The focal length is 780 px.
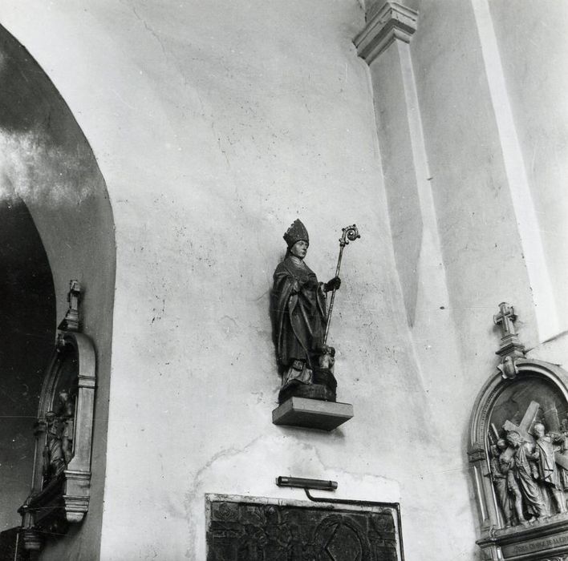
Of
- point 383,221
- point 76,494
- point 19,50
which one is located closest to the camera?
point 76,494

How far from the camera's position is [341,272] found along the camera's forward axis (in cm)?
664

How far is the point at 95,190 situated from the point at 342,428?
259 centimetres

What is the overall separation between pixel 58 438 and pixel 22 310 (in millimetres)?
2988

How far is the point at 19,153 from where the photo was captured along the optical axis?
6961 millimetres

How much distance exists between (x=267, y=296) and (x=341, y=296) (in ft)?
2.43

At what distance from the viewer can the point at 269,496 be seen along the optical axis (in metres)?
5.33

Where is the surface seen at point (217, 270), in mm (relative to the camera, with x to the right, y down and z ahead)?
(-502, -76, 5941)

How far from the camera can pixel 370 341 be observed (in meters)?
6.44

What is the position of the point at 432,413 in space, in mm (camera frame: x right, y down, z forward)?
(1194, 1077, 6312)

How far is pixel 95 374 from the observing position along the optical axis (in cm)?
531

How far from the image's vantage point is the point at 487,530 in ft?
18.6

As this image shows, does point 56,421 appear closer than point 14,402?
Yes

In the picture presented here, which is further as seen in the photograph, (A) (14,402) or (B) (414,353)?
(A) (14,402)

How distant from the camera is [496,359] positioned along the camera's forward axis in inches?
237

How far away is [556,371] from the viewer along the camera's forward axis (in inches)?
212

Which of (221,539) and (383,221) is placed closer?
(221,539)

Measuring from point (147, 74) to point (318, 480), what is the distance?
3478 mm

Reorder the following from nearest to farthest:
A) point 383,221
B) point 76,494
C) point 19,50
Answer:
1. point 76,494
2. point 19,50
3. point 383,221

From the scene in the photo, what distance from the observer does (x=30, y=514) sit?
5.50 meters

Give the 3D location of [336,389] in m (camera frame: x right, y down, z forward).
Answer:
(0.40, 0.83, 5.99)

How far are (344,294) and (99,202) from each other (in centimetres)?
214

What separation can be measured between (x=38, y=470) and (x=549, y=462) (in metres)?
3.60
